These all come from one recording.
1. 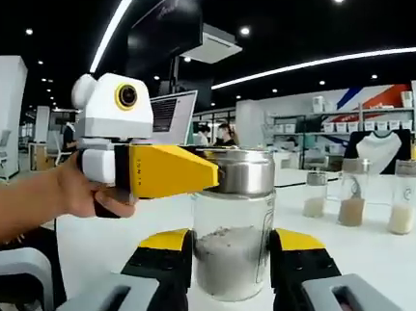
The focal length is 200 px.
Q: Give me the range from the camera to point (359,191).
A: From the viewpoint of this photo, point (359,191) is 26.9 cm away.
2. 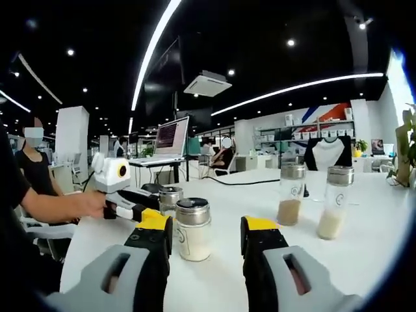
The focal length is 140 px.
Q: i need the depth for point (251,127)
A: The camera's distance to point (251,127) comes out to 567.9 cm.
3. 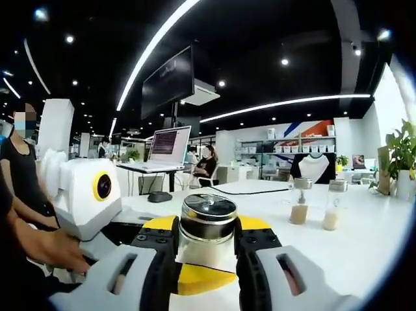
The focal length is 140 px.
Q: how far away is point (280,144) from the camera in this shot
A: The camera is separated from point (280,144) by 472.6 cm.
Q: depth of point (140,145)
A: The estimated depth of point (140,145) from the camera is 534.4 cm.
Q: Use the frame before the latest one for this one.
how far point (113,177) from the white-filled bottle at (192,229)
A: Between point (113,177) and the white-filled bottle at (192,229), the distance is 17.6 cm.
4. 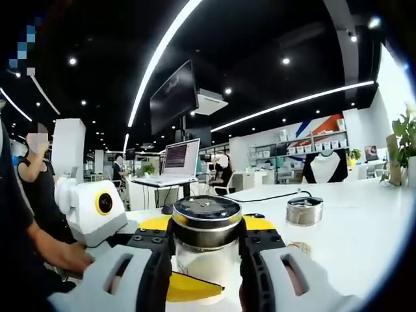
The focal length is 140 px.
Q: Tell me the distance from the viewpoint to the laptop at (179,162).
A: Measured from the camera, the laptop at (179,162) is 87.1 cm away.
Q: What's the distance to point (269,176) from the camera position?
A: The depth of point (269,176) is 370.7 cm.
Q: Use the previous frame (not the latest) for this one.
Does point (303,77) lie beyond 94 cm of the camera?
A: Yep.
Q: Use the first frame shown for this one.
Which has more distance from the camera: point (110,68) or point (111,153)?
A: Of point (111,153) and point (110,68), the one sitting further away is point (110,68).
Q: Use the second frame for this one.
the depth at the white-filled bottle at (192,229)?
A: In camera coordinates, the white-filled bottle at (192,229) has a depth of 14.2 cm.
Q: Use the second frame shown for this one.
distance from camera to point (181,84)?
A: From the lens, point (181,84) is about 59.4 cm away.
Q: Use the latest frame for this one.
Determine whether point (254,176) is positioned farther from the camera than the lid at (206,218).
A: Yep.
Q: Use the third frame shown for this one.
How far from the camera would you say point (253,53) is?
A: The depth at point (253,53) is 204.6 cm.
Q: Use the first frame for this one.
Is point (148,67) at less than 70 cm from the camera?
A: Nope.
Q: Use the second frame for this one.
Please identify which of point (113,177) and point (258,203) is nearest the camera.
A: When point (113,177) and point (258,203) are compared by distance to the camera, the closer is point (113,177).
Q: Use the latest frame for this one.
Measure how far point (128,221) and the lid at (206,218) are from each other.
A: The distance separating point (128,221) and the lid at (206,218) is roughly 13.3 cm.
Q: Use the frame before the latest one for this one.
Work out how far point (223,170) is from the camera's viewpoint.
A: From where the picture was taken, point (223,170) is about 388.1 cm away.
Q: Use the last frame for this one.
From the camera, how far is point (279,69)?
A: The depth at point (279,69) is 232.4 cm.
